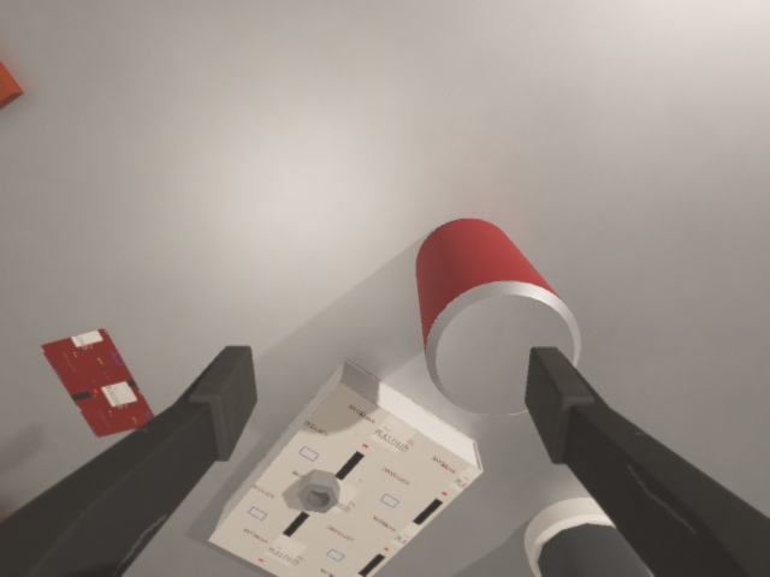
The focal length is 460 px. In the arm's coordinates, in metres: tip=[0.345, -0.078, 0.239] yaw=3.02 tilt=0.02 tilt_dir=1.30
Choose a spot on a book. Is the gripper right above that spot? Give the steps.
Book: at (372, 471)
Where the gripper would land: (393, 216)
Gap right in the image ≈ -0.014 m
Gap up in the image ≈ -0.179 m
Image right, in the arm's axes = (cos(yaw), sin(yaw)) = (cos(3.02), sin(3.02)) = (-0.993, 0.121)
Image up, in the arm's axes = (-sin(yaw), cos(yaw)) = (-0.121, -0.993)
Move = gap right · image right + gap up · image up = -0.014 · (-0.993, 0.121) + (-0.179) · (-0.121, -0.993) = (0.036, 0.176) m
Goal = tip + move = (0.345, -0.078) + (0.036, 0.176) = (0.381, 0.098) m
Length of the move = √(0.036² + 0.176²) = 0.180 m
Lined up (within 0.02 m)? 0.180 ≥ 0.02, so no
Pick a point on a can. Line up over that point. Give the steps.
Can: at (485, 316)
Where the gripper would land: (393, 216)
Gap right in the image ≈ 0.038 m
Gap up in the image ≈ -0.014 m
Image right, in the arm's axes = (cos(yaw), sin(yaw)) = (cos(3.02), sin(3.02)) = (-0.993, 0.121)
Image up, in the arm's axes = (-sin(yaw), cos(yaw)) = (-0.121, -0.993)
Move = gap right · image right + gap up · image up = 0.038 · (-0.993, 0.121) + (-0.014) · (-0.121, -0.993) = (-0.036, 0.018) m
Goal = tip + move = (0.345, -0.078) + (-0.036, 0.018) = (0.309, -0.060) m
Length of the move = √((-0.036)² + 0.018²) = 0.040 m
Lined up already (within 0.02 m)? 0.040 ≥ 0.02, so no
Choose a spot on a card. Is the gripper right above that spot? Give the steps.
Card: at (99, 382)
Where the gripper would land: (393, 216)
Gap right in the image ≈ -0.221 m
Gap up in the image ≈ -0.127 m
Image right, in the arm's axes = (cos(yaw), sin(yaw)) = (cos(3.02), sin(3.02)) = (-0.993, 0.121)
Image up, in the arm's axes = (-sin(yaw), cos(yaw)) = (-0.121, -0.993)
Move = gap right · image right + gap up · image up = -0.221 · (-0.993, 0.121) + (-0.127) · (-0.121, -0.993) = (0.235, 0.099) m
Goal = tip + move = (0.345, -0.078) + (0.235, 0.099) = (0.580, 0.021) m
Length of the move = √(0.235² + 0.099²) = 0.255 m
Lined up (within 0.02 m)? 0.255 ≥ 0.02, so no
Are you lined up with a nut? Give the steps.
Nut: at (319, 498)
Where the gripper would land: (393, 216)
Gap right in the image ≈ -0.053 m
Gap up in the image ≈ -0.199 m
Image right, in the arm's axes = (cos(yaw), sin(yaw)) = (cos(3.02), sin(3.02)) = (-0.993, 0.121)
Image up, in the arm's axes = (-sin(yaw), cos(yaw)) = (-0.121, -0.993)
Move = gap right · image right + gap up · image up = -0.053 · (-0.993, 0.121) + (-0.199) · (-0.121, -0.993) = (0.077, 0.191) m
Goal = tip + move = (0.345, -0.078) + (0.077, 0.191) = (0.422, 0.113) m
Length of the move = √(0.077² + 0.191²) = 0.206 m
Lined up (within 0.02 m)? 0.206 ≥ 0.02, so no
